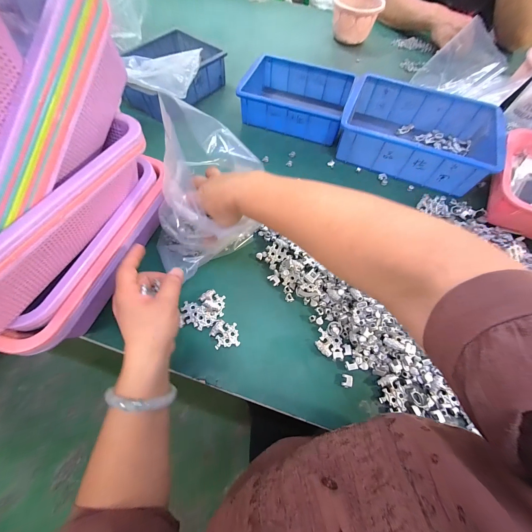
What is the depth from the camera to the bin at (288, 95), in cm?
55.8
